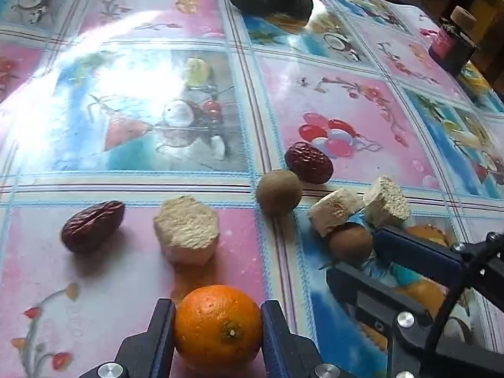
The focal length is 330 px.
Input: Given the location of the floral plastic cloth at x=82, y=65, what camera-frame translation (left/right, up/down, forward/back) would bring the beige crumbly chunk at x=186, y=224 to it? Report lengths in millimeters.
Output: 86 mm to the left, 120 mm up and 67 mm forward
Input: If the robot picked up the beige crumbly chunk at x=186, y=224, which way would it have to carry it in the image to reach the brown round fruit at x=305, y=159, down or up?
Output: up
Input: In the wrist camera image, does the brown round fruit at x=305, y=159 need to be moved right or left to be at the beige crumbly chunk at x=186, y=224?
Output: left
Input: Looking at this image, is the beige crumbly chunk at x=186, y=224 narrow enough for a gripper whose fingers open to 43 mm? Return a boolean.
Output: true
